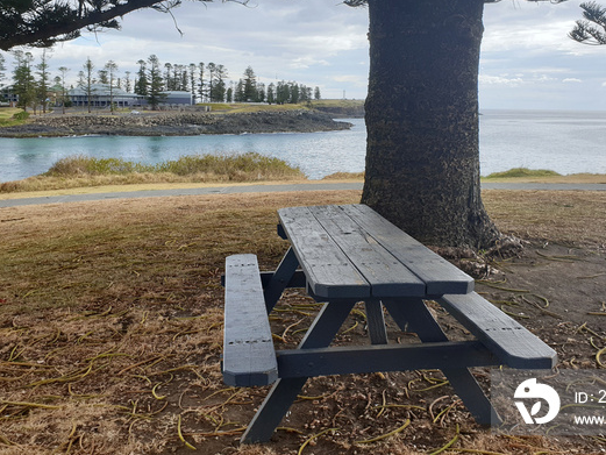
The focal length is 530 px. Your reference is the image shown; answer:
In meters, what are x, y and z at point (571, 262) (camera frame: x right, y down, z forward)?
(2.34, 0.30, 4.61)

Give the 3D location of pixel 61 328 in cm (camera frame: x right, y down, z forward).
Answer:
(-153, 64, 339)

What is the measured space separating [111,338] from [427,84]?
3006 millimetres

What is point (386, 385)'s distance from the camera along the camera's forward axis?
2596 millimetres

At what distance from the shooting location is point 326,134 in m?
64.1

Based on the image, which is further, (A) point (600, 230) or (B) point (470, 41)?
(A) point (600, 230)

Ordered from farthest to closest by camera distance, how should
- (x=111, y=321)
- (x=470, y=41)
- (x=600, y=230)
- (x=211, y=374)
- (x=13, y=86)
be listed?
1. (x=13, y=86)
2. (x=600, y=230)
3. (x=470, y=41)
4. (x=111, y=321)
5. (x=211, y=374)

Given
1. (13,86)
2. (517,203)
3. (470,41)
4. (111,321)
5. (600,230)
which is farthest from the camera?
(13,86)

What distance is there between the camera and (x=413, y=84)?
4.24 m

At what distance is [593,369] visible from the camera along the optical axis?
9.05ft

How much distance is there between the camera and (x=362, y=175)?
677 inches

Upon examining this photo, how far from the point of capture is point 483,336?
196 centimetres

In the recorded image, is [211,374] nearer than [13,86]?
Yes

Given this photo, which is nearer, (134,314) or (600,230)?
(134,314)

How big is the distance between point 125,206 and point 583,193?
783 centimetres

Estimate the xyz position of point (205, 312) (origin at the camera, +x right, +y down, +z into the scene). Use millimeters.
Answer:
(-656, 567, 3589)

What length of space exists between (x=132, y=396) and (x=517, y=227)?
15.3ft

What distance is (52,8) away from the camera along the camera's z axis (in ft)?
15.9

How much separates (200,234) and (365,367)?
13.6 ft

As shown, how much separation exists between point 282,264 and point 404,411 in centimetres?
114

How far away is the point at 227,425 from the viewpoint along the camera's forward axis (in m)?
2.27

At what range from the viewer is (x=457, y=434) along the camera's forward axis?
2180 millimetres

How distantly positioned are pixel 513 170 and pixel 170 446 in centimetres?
1743
